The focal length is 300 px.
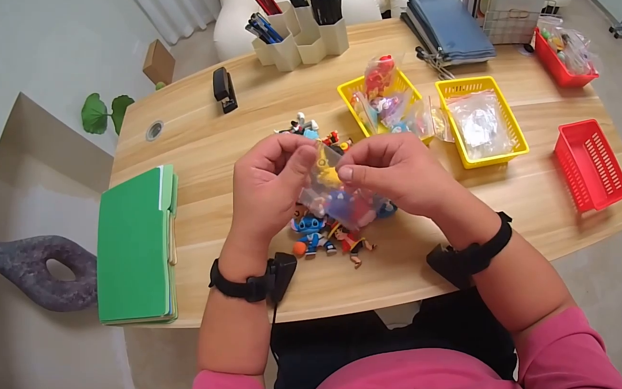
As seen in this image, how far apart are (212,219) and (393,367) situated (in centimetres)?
39.6

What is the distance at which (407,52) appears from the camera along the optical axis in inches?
21.20

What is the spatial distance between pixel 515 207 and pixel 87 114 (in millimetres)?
1535

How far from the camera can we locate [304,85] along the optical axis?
0.562 m

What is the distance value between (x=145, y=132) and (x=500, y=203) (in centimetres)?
78.3

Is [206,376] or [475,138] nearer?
[206,376]

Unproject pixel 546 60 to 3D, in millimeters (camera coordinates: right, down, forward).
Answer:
(507, -303, 438)

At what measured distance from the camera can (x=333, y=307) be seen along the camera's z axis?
39.8 cm

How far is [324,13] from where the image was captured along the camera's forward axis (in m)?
0.485

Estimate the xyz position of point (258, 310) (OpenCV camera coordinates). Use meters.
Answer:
(-0.071, 0.154, 0.367)

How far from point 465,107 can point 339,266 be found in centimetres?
31.4

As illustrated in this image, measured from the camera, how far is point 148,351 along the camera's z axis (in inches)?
47.04

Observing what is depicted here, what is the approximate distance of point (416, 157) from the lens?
0.305m

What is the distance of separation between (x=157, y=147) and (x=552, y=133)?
83.7cm

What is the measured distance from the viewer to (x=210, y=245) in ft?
1.673

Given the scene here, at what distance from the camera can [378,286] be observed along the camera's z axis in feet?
1.300

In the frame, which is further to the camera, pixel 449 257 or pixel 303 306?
pixel 303 306

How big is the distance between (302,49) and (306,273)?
436 millimetres

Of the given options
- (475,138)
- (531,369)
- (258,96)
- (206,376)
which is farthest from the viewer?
(258,96)

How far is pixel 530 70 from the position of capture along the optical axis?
462 millimetres

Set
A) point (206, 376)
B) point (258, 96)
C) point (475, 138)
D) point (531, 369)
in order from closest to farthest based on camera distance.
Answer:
point (531, 369) < point (206, 376) < point (475, 138) < point (258, 96)

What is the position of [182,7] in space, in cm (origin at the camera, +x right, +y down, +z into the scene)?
(-99.5, -143.2, 175.5)
